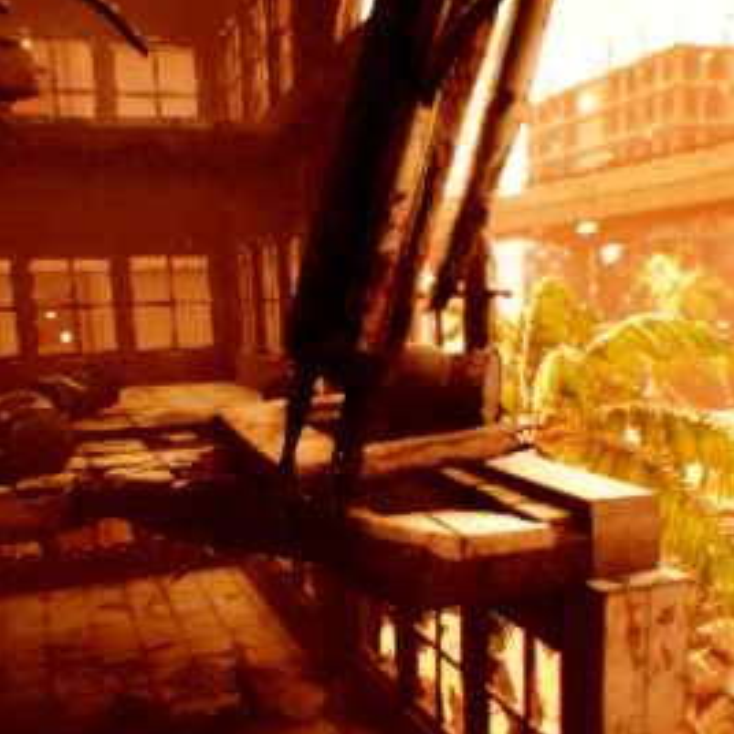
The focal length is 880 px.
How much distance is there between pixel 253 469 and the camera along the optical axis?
17.4 feet

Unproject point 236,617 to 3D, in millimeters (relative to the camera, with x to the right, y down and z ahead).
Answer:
(-1785, 3453, 11550)

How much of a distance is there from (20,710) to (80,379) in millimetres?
3629

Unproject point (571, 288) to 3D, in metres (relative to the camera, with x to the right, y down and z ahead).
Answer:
(16.57, -5.89, 73.55)

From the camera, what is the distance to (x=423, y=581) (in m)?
4.49

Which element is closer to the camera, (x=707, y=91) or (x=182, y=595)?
(x=182, y=595)

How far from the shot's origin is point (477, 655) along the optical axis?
21.4ft

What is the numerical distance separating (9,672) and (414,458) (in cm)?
734

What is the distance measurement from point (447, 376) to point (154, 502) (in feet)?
7.69

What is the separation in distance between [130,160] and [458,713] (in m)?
18.0

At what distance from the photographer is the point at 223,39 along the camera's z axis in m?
13.3

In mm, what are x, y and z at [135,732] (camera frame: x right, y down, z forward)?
(-1824, 2887, 6528)

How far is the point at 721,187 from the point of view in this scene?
54402mm

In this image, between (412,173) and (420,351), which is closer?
(412,173)

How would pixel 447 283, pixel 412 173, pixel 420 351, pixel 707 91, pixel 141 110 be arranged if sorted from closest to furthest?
pixel 447 283
pixel 412 173
pixel 420 351
pixel 141 110
pixel 707 91

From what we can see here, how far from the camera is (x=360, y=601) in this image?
9204mm

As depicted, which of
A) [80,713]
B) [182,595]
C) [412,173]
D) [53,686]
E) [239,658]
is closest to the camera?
[412,173]

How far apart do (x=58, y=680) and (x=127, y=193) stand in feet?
19.7

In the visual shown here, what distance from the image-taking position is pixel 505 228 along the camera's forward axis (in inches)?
2948

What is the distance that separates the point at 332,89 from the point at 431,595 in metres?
5.26

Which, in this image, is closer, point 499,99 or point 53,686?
point 499,99

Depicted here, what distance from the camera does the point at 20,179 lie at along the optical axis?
399 inches

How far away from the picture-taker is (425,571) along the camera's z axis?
14.8 feet
